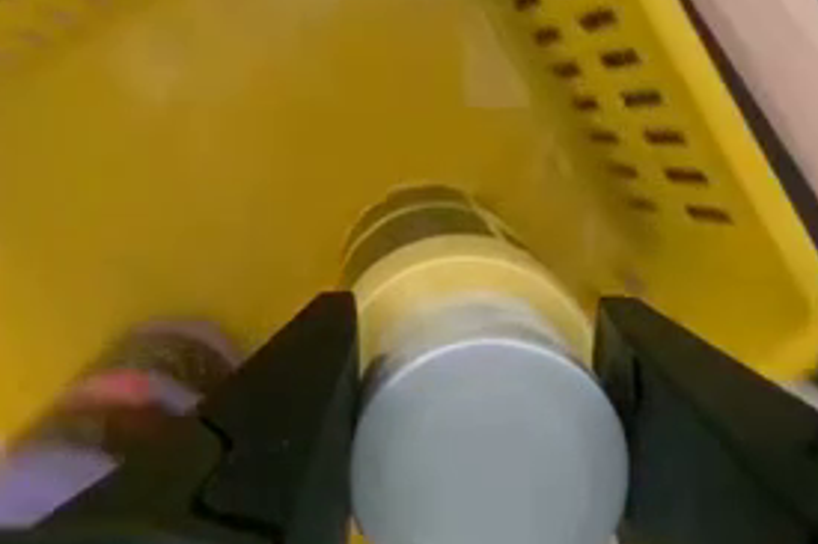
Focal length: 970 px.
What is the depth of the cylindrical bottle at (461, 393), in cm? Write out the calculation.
Actual span: about 2.1 cm
Edges: (364, 396), (599, 390)
Apparent span = sqrt((599 - 364)^2 + (396 - 390)^2) = 235 px
Depth = focal length * actual span / apparent span = 970 * 2.1 / 235 = 8.7 cm
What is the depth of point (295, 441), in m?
0.070
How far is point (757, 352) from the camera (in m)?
0.141
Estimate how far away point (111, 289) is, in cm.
19.0
